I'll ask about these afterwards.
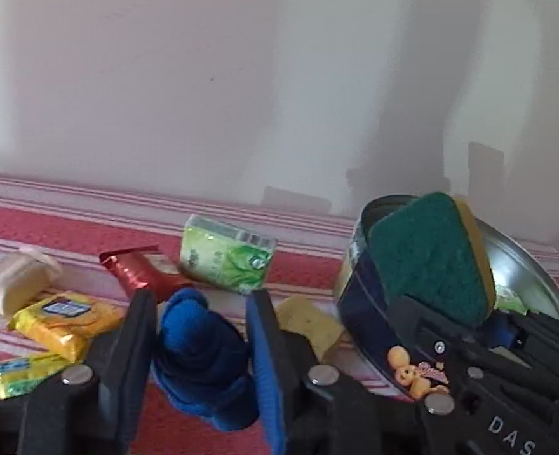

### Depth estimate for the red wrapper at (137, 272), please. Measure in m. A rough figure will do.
0.25

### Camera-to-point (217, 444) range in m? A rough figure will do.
0.18

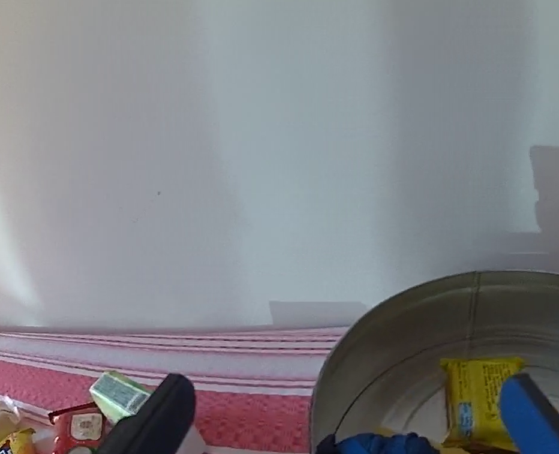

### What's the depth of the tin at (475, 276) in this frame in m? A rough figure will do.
0.25

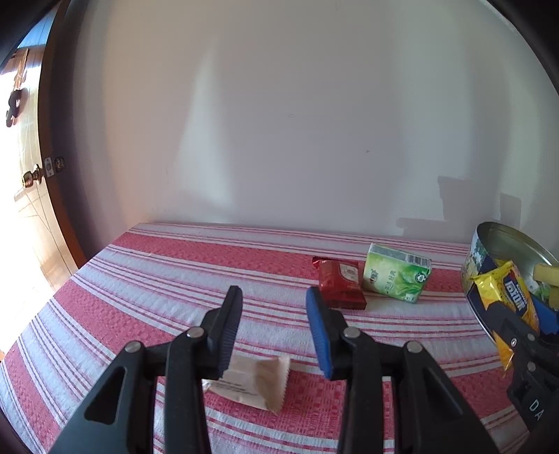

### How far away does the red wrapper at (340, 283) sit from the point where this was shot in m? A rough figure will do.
0.20

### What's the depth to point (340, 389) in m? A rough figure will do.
0.13

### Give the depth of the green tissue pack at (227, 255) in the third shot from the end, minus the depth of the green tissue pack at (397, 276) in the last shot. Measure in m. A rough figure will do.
0.10

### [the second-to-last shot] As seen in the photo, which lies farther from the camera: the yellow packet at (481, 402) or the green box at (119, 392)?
green box

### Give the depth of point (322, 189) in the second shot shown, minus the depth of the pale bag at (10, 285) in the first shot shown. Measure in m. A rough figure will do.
0.10

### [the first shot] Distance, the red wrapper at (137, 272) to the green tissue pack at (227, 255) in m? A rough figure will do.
0.07

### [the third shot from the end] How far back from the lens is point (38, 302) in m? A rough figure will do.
0.20

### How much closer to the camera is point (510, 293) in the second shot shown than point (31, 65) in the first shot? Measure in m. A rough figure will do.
0.08

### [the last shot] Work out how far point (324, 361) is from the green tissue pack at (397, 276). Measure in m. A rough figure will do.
0.16

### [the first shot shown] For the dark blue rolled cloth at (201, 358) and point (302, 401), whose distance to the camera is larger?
dark blue rolled cloth at (201, 358)

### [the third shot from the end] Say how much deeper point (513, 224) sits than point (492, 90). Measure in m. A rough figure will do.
0.14

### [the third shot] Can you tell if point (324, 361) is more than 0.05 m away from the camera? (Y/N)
Y.

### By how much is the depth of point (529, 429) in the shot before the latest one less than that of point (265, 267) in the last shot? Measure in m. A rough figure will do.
0.21

